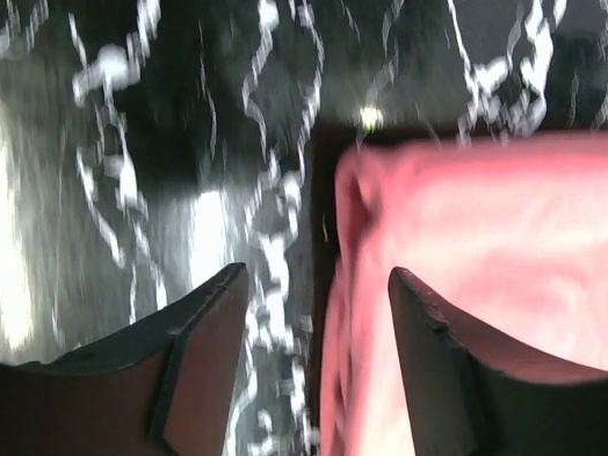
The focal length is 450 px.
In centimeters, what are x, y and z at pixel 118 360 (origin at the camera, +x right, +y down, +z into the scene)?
(-2.8, 2.0, 7.0)

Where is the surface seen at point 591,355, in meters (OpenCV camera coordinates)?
(0.189, 0.084, 0.289)

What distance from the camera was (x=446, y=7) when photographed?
0.607 ft

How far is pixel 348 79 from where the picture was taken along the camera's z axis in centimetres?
18.3

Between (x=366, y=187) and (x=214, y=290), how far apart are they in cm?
8.9

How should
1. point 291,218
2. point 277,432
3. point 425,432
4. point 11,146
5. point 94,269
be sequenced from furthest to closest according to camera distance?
1. point 277,432
2. point 291,218
3. point 94,269
4. point 11,146
5. point 425,432

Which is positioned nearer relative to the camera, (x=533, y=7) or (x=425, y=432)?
(x=425, y=432)

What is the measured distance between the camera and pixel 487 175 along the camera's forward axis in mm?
207

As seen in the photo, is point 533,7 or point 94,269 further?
point 533,7

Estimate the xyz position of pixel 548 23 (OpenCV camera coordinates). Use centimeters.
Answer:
(11.7, -9.8, 20.8)

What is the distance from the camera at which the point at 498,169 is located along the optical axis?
0.684 ft

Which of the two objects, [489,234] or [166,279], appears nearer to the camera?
[166,279]

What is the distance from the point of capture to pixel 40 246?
16.6 cm

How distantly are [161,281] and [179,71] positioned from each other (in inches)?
3.32

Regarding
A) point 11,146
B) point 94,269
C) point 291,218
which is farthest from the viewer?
point 291,218

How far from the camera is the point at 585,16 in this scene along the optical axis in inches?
8.44

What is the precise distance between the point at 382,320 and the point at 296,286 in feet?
0.142

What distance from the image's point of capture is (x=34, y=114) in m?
0.148

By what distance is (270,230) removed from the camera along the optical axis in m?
0.199

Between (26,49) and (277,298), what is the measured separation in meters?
0.137

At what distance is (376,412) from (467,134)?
0.467 feet

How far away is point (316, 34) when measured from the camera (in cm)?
17.0
